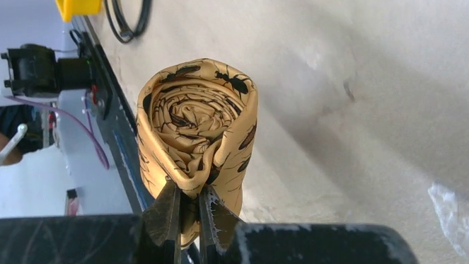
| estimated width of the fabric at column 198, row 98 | 5 centimeters |
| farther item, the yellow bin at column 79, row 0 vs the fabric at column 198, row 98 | The yellow bin |
